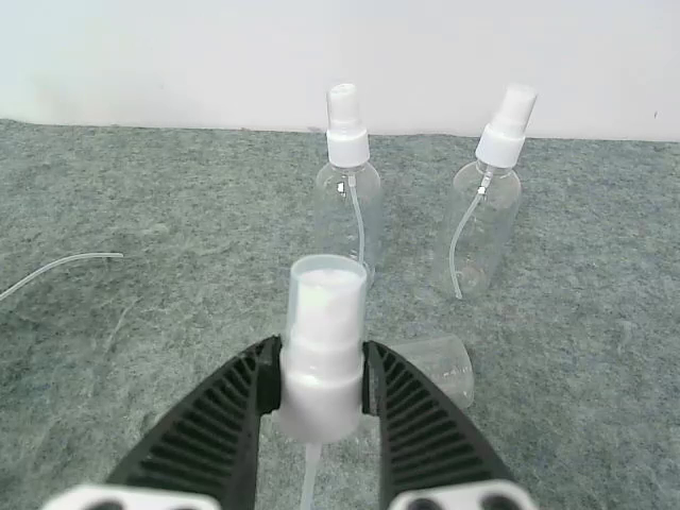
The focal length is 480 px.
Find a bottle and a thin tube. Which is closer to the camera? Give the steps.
Bottle: pixel (482, 204), depth ~ 24.3 cm
Thin tube: pixel (34, 275), depth ~ 31.8 cm
Depths: 24.3 < 31.8
Closer: bottle
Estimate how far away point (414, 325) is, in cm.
29.0
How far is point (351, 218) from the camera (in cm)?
24.0
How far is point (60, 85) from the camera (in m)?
0.42
